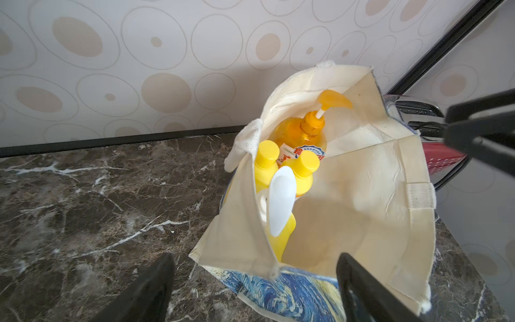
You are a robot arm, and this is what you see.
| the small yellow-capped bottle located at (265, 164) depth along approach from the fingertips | 5.4 inches |
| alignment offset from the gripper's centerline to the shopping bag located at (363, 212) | right: 8.0 inches, down: 5.7 inches |
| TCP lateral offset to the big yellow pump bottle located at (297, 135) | right: 2.8 inches |
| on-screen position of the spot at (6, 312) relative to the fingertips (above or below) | below |
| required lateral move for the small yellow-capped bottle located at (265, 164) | right |
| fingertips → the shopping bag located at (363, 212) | 12.5 inches |
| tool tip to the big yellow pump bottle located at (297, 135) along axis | 8.9 inches |
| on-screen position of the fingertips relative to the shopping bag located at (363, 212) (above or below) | below |
